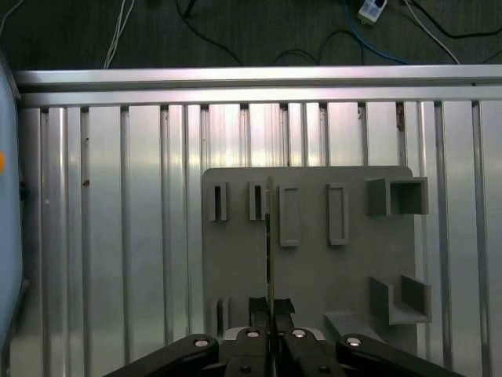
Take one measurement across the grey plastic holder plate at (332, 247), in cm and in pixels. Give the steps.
Actual size ≈ 20.6 cm
Opposite edges: (203, 261), (413, 259)
Apparent size = √((413 − 203)² + (261 − 259)²) = 210 px
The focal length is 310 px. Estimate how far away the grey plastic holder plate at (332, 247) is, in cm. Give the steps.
Distance = focal length × actual size ÷ apparent size = 310 × 20.6 ÷ 210 = 30.4 cm
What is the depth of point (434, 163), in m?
0.314
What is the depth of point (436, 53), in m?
1.172
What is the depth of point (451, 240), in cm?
31.2
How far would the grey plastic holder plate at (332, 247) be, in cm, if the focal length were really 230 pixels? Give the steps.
Distance = focal length × actual size ÷ apparent size = 230 × 20.6 ÷ 210 = 22.6 cm
